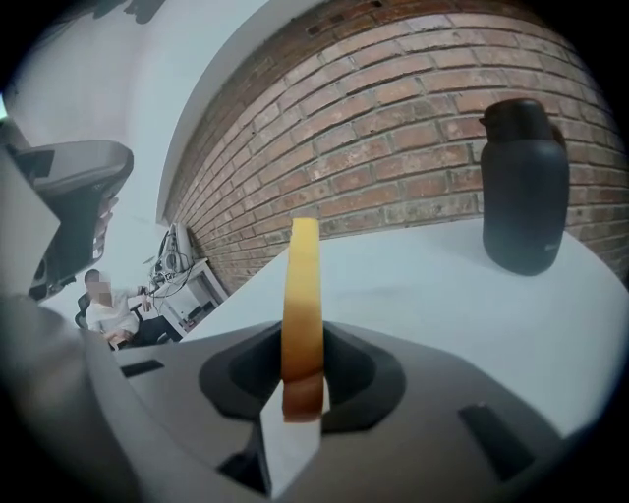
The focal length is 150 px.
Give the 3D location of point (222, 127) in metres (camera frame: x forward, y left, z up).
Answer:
(0.444, 0.354, 0.499)

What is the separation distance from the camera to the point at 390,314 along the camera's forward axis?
0.571 ft

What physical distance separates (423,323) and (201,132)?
3.227ft

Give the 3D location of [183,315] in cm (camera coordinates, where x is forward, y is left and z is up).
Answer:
(144.6, 160.2, -82.2)

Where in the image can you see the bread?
[303,295]

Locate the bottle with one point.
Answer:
(523,188)

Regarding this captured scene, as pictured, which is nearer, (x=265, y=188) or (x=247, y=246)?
(x=265, y=188)

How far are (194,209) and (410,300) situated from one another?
3.989 feet

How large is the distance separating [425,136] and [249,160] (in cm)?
54.2

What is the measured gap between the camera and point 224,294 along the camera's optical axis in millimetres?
1257

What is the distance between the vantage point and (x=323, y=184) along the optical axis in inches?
15.83

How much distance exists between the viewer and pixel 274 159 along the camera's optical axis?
0.43m

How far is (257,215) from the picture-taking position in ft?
1.94

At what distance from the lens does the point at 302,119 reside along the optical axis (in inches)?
12.99

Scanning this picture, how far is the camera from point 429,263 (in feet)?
0.71

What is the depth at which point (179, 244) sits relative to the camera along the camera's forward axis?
0.91 m

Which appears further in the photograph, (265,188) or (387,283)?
(265,188)

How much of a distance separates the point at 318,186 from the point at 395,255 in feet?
0.92
